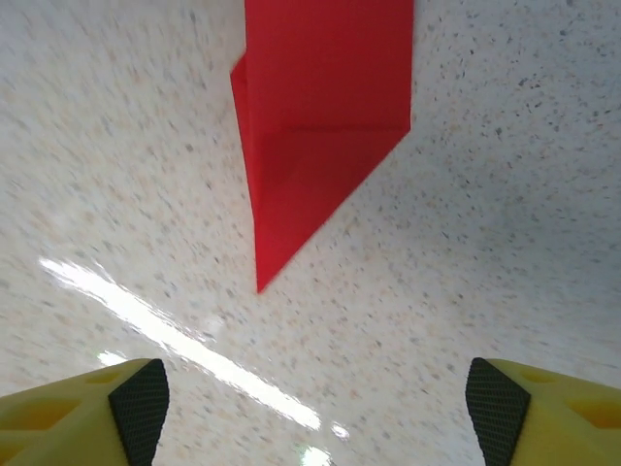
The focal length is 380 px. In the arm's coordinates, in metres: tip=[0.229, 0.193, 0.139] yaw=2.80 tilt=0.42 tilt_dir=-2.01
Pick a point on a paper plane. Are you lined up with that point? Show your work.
Paper plane: at (315, 126)
Spot straight below the gripper: (306, 285)
Error right in the picture ≈ 0.007 m
Error up in the picture ≈ 0.092 m
Picture right, in the arm's axes = (cos(yaw), sin(yaw)) = (cos(2.80), sin(2.80)) = (-0.942, 0.335)
Picture up, in the arm's axes = (-sin(yaw), cos(yaw)) = (-0.335, -0.942)
Move = error right × picture right + error up × picture up = 0.007 × (-0.942, 0.335) + 0.092 × (-0.335, -0.942) = (-0.037, -0.084) m
Target = tip + move = (0.229, 0.193) + (-0.037, -0.084) = (0.192, 0.109) m
Distance to move = √((-0.037)² + (-0.084)²) = 0.092 m
Lined up (within 0.02 m)? 0.092 ≥ 0.02, so no
